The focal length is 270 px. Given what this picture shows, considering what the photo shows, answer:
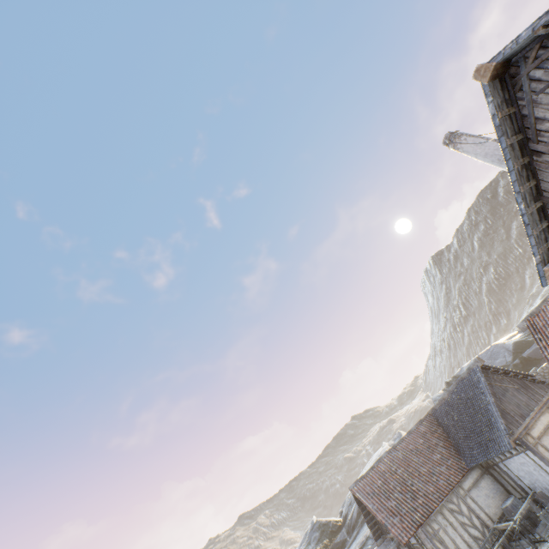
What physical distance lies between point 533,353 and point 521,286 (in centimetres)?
6675

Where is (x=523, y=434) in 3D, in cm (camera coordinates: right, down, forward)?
(1138, 731, 1254)

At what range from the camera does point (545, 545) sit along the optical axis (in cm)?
1143

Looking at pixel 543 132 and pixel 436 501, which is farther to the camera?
pixel 436 501

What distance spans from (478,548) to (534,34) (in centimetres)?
1960

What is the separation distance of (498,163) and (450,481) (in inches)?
631

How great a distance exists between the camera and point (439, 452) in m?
16.7

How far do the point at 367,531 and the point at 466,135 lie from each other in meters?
32.2

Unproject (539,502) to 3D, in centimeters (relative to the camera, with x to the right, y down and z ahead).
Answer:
(1228, 1057, 1273)

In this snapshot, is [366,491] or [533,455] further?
[366,491]

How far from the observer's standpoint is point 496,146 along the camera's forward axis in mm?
10469

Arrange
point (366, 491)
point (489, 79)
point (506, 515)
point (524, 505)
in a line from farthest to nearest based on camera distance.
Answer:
point (366, 491) → point (506, 515) → point (524, 505) → point (489, 79)

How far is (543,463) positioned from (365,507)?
33.5ft

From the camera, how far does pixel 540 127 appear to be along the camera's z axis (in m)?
5.45

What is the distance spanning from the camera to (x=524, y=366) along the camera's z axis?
85.8 feet

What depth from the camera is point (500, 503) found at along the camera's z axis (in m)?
14.0

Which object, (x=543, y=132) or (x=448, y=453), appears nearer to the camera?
(x=543, y=132)

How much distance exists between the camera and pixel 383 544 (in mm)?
17578

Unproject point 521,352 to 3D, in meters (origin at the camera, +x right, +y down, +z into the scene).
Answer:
(24.65, 7.76, 27.44)

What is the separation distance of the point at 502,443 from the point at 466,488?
4.16m

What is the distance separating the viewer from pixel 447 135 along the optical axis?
38.8 ft

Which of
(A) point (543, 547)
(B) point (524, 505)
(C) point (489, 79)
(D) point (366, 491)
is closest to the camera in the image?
(C) point (489, 79)

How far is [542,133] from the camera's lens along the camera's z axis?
5.47 metres
